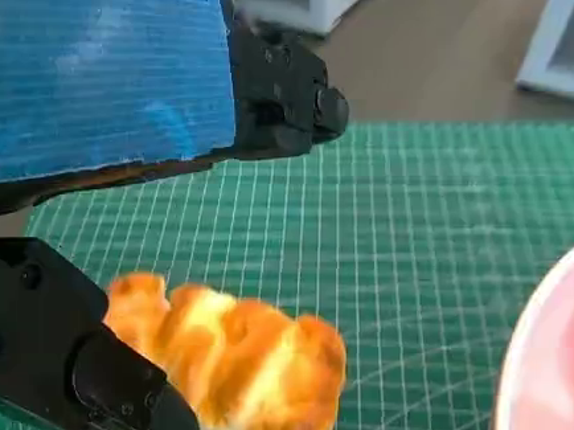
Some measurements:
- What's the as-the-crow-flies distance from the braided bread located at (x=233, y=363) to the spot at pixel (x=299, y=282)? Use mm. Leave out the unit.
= 84
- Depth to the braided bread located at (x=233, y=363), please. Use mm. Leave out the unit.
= 195
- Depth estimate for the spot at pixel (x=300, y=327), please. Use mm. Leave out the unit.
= 209
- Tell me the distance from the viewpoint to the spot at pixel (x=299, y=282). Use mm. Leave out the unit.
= 272
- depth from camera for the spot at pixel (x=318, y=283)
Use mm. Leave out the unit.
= 271
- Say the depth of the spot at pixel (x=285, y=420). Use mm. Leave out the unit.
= 187
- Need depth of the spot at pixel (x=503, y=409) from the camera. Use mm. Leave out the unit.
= 128
